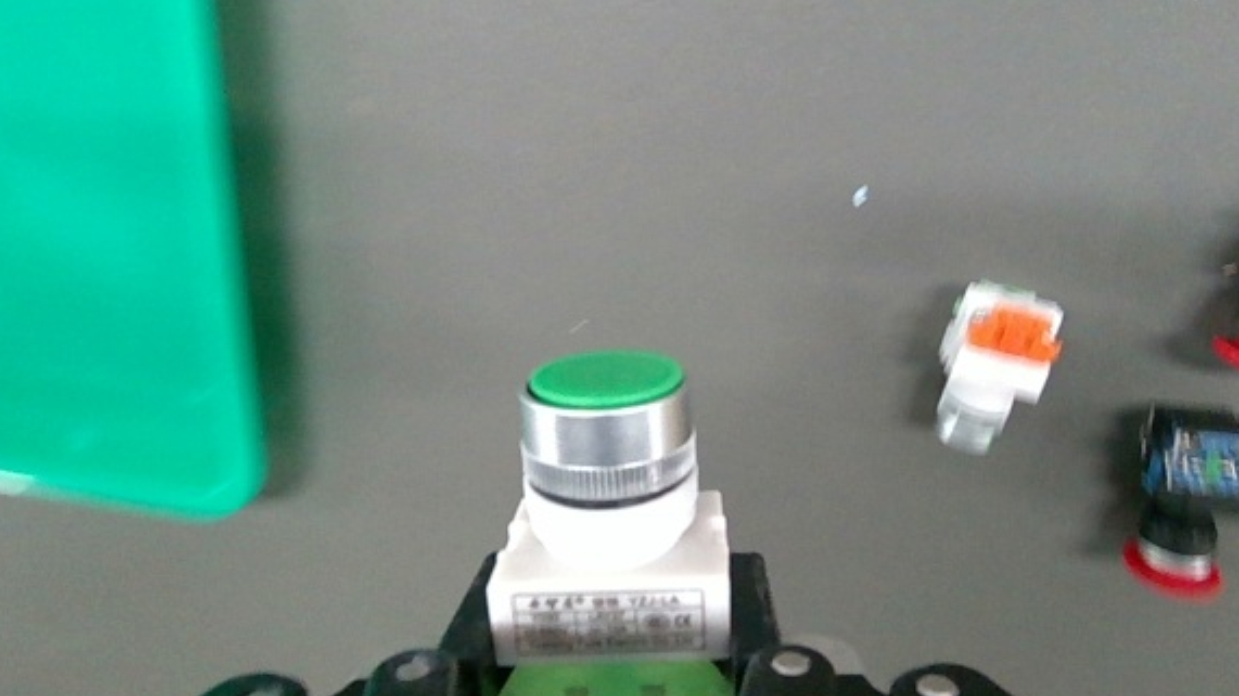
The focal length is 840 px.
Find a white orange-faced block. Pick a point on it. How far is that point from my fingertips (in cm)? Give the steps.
Where the fingertips would meet: pixel (626, 637), depth ~ 16.4 cm
White orange-faced block: pixel (999, 352), depth ~ 32.2 cm
Ahead = object depth - fingertip depth = 32.2 - 16.4 = 15.8 cm
Right of the fingertips ~ 13.3 cm
Down from the fingertips ~ -5.0 cm
Straight-line distance = sqrt(ahead**2 + right**2 + down**2) = sqrt(15.8**2 + 13.3**2 + (-5.0)**2) = 21.2 cm
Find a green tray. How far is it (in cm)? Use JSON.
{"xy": [116, 358], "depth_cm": 41.8}
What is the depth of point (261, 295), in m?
0.394
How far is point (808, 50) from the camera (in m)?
0.322
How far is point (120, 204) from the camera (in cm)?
38.5
